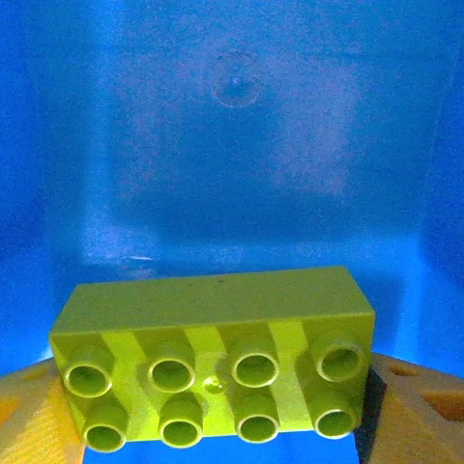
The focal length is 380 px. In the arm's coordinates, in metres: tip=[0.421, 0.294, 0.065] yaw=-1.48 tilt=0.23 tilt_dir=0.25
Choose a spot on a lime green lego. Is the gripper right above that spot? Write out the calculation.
Lime green lego: at (214, 353)
Spot straight below the gripper: (220, 376)
Offset right in the picture ≈ -0.001 m
Offset up in the picture ≈ 0.016 m
Picture right, in the arm's axes = (cos(yaw), sin(yaw)) = (cos(-1.48), sin(-1.48)) = (0.091, -0.996)
Picture up, in the arm's axes = (-sin(yaw), cos(yaw)) = (0.996, 0.091)
Move = offset right × picture right + offset up × picture up = -0.001 × (0.091, -0.996) + 0.016 × (0.996, 0.091) = (0.016, 0.002) m
New position = tip + move = (0.421, 0.294) + (0.016, 0.002) = (0.437, 0.296) m
Distance to move = √(0.016² + 0.002²) = 0.016 m
Lined up (within 0.02 m)? 0.016 < 0.02, so yes
